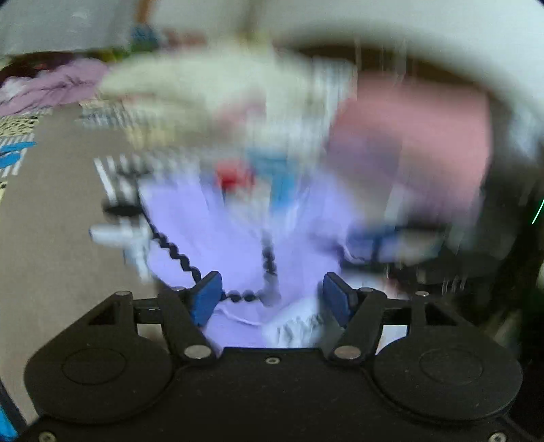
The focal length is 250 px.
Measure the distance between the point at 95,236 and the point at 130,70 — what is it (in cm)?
82.3

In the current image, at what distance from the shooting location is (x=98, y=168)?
0.343 m

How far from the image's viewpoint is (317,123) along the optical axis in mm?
807

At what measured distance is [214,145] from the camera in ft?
1.752

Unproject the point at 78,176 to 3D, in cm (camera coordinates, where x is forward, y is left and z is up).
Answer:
(31.0, 30.9, 6.8)

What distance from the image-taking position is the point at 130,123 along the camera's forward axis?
598mm

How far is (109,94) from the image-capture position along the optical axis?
69.8 centimetres

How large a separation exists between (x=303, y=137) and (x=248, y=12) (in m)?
1.446

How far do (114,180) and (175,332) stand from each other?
1.129 feet

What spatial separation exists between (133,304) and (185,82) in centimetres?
75.2

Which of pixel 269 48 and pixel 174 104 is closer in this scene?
pixel 174 104

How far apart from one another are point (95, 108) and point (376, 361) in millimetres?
1052

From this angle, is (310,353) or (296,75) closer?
(310,353)

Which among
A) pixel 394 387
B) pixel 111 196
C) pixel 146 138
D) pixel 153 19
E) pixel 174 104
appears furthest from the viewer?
pixel 153 19

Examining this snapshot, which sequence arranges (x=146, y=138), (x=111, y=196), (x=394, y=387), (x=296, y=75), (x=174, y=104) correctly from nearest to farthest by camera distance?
(x=394, y=387)
(x=111, y=196)
(x=146, y=138)
(x=174, y=104)
(x=296, y=75)

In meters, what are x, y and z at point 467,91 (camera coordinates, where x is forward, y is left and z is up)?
(0.620, -0.693, 0.457)

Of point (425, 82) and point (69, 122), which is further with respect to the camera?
point (425, 82)

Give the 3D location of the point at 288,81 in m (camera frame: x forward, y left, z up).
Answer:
(0.809, -0.054, 0.490)

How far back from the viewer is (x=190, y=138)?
54.5 cm

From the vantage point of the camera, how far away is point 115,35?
2.962 ft

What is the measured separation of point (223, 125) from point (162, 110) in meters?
0.223

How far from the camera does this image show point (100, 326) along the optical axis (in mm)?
60

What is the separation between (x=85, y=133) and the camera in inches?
19.12
